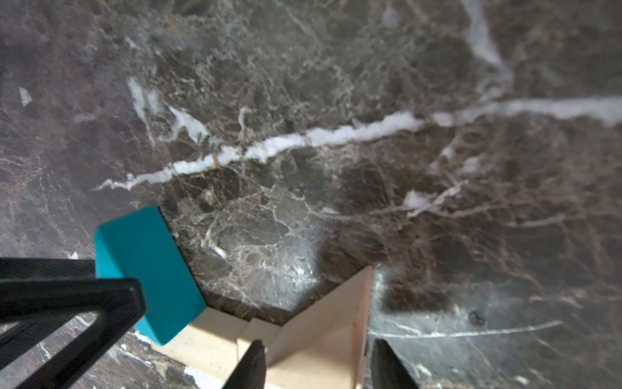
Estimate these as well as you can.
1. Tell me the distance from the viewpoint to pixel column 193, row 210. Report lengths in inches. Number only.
5.1
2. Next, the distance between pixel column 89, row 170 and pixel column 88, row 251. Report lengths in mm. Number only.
58
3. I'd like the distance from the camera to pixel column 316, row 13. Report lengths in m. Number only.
0.087
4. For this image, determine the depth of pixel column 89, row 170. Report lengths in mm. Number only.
149
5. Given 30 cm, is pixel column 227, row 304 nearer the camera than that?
Yes
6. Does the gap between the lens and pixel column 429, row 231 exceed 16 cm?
No
